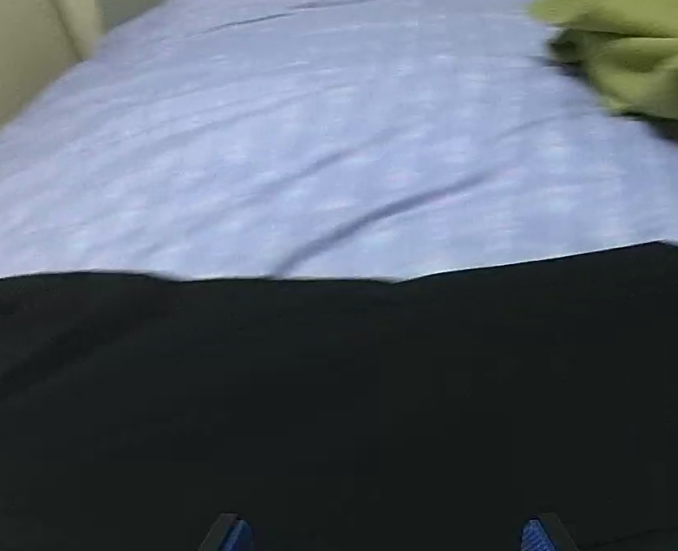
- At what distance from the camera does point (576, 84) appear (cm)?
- Around 57.3 cm.
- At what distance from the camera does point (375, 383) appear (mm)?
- Somewhere near 316 mm.
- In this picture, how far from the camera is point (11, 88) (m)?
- 1.661 m or so.
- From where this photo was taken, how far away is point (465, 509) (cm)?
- The depth is 24.9 cm.
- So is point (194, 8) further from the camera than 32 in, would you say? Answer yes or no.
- Yes
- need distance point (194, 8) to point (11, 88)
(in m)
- Around 1.111 m, point to point.
